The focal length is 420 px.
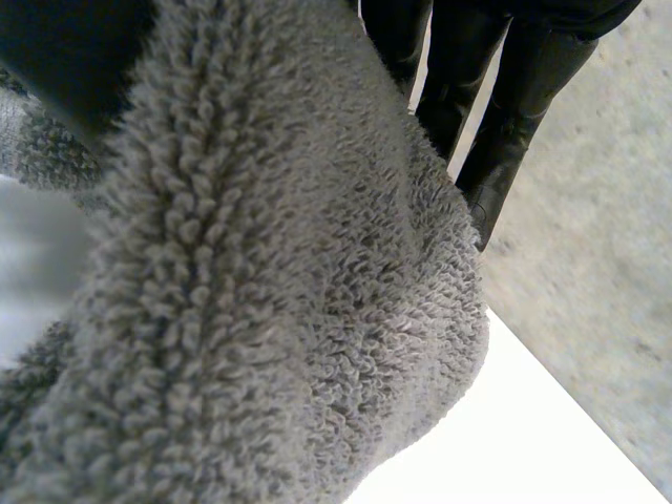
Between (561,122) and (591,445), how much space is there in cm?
39.0

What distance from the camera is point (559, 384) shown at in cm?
54.2

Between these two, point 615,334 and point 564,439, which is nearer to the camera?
point 564,439

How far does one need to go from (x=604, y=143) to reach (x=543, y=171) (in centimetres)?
7.5

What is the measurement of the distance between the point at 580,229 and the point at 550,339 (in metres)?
0.151

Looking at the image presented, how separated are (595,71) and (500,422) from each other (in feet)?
1.492

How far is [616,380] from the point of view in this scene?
1.705 ft

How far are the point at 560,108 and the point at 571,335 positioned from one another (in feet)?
0.976

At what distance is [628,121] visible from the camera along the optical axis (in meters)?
0.501

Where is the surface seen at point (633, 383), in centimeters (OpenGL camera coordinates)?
(37.6, -16.9, -51.1)

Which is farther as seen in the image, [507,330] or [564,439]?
[507,330]

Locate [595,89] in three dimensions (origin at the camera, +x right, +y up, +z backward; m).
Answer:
(0.332, 0.200, -0.515)

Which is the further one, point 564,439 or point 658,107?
point 658,107

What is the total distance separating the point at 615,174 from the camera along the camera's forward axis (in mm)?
510

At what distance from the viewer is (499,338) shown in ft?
1.640

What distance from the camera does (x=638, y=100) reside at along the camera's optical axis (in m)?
0.495

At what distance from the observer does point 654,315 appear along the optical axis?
49.8cm

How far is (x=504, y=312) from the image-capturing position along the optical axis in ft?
1.896

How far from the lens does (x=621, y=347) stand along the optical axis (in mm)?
515

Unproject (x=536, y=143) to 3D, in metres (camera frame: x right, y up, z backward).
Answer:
(0.272, 0.141, -0.550)

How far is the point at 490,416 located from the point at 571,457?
125mm
